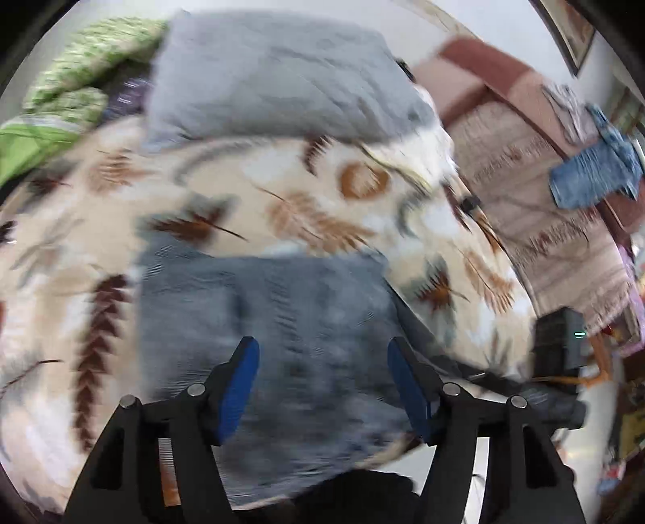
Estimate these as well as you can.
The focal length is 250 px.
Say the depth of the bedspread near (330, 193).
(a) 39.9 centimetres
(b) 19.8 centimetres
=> (a) 39.9 centimetres
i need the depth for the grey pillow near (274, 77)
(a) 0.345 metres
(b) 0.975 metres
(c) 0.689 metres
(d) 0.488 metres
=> (a) 0.345 metres
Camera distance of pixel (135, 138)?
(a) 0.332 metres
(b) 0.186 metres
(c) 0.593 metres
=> (a) 0.332 metres
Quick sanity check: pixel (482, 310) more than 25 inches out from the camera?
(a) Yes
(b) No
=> (b) No
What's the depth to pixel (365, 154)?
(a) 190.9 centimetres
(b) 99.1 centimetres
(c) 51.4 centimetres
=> (c) 51.4 centimetres
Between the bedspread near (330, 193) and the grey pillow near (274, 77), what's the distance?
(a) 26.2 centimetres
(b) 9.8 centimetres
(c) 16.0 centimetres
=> (a) 26.2 centimetres
